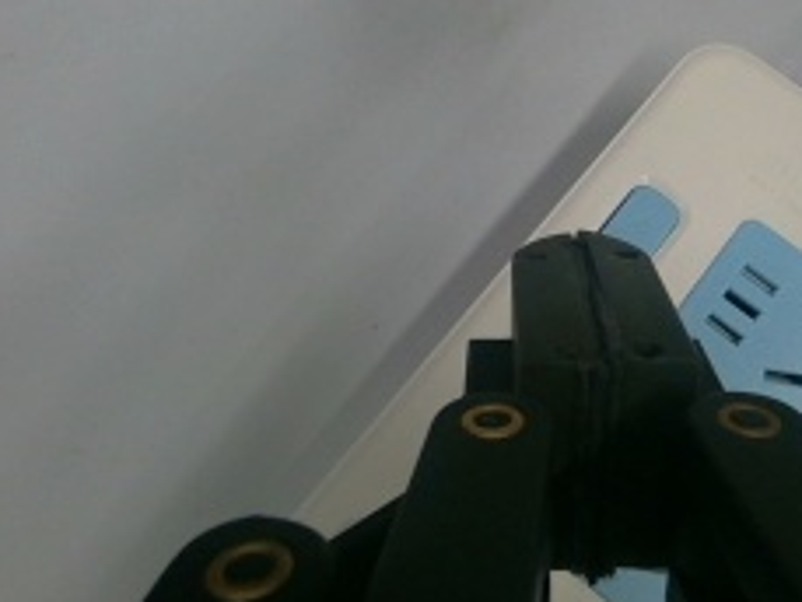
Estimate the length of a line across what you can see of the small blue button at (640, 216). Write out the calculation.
Physical span ≈ 1.2 cm
Edges: (620, 201), (668, 237)
Span in pixels = √((668 - 620)² + (237 - 201)²) = 60 px
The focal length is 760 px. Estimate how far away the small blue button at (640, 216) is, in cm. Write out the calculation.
Depth = focal length × physical span / span in pixels = 760 × 1.2 / 60 = 15.2 cm
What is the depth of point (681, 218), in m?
0.155
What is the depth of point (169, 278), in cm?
17.5
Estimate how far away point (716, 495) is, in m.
0.066
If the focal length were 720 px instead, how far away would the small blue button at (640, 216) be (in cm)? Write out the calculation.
Depth = focal length × physical span / span in pixels = 720 × 1.2 / 60 = 14.4 cm
